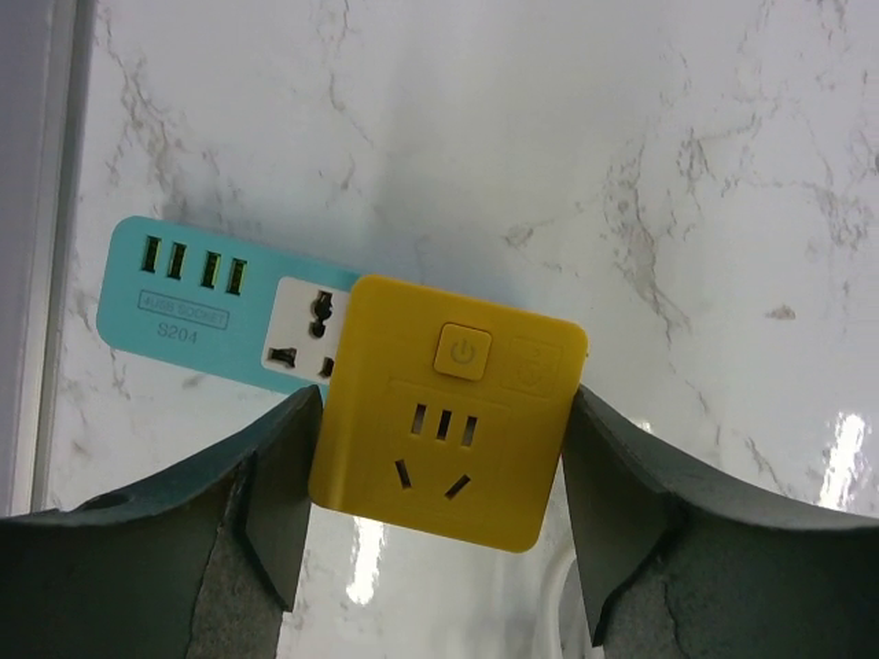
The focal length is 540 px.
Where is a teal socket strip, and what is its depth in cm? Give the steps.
Position in the image: (179, 294)
Opposite edges: (204, 372), (240, 240)
Span in pixels = sqrt((240 - 204)^2 + (372 - 240)^2) = 137 px
Actual span ≈ 4.6 cm
Distance = focal length * actual span / span in pixels = 540 * 4.6 / 137 = 18.1 cm
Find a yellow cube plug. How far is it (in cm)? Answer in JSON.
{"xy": [460, 453], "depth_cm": 12.9}
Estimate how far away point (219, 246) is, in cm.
18.0
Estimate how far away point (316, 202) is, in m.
0.215
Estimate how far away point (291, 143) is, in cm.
21.3
